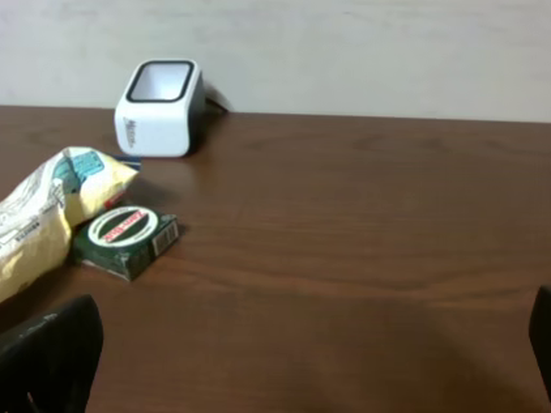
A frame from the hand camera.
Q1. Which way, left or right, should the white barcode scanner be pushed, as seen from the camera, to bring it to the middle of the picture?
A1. right

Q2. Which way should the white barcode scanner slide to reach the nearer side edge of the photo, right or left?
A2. left

